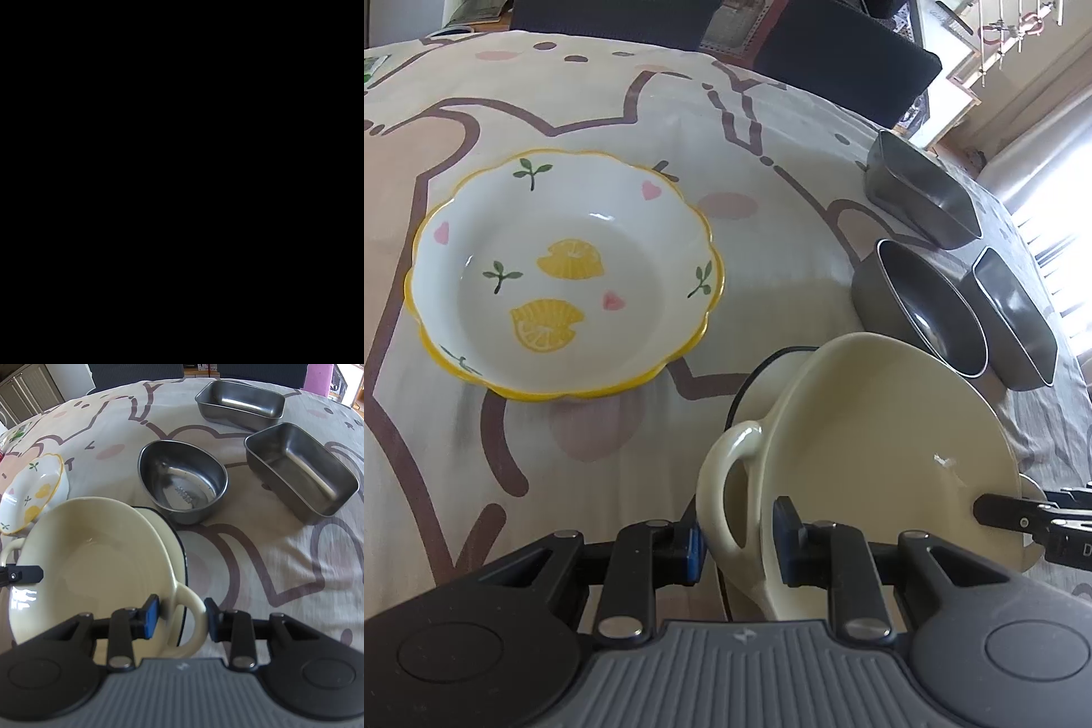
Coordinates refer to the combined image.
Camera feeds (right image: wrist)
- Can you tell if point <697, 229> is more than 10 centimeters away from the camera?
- yes
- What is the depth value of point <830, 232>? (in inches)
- approx. 12.5 inches
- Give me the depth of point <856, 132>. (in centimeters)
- approx. 44.2 centimeters
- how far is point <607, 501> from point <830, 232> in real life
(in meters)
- approx. 0.260 meters
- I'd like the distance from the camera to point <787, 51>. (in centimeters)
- approx. 73.4 centimeters
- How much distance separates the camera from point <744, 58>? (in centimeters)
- approx. 154.0 centimeters
